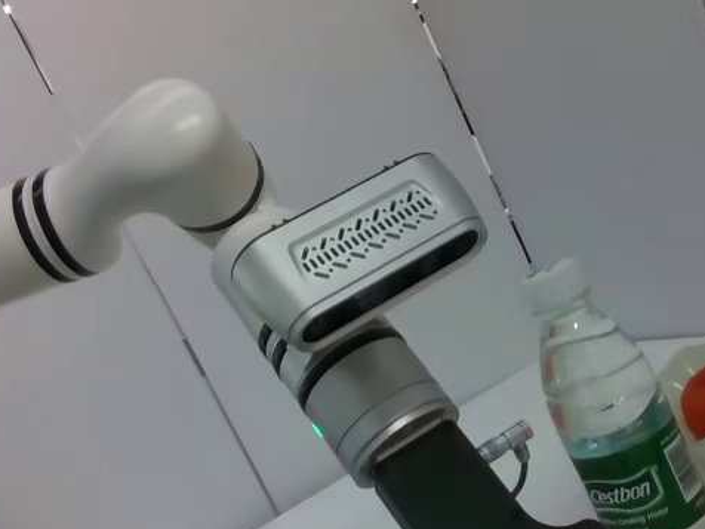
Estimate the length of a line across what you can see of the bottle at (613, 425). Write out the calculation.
Actual span ≈ 5.8 cm
Endpoints: (566, 447), (667, 400)
Apparent span = √((667 − 566)² + (447 − 400)²) = 111 px
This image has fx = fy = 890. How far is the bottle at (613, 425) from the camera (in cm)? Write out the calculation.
Distance = focal length × actual span / apparent span = 890 × 5.8 / 111 = 46.5 cm
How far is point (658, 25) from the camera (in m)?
0.742
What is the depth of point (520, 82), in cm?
94.1
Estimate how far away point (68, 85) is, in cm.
90.1
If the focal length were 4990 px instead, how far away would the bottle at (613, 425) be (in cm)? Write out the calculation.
Distance = focal length × actual span / apparent span = 4990 × 5.8 / 111 = 260.7 cm
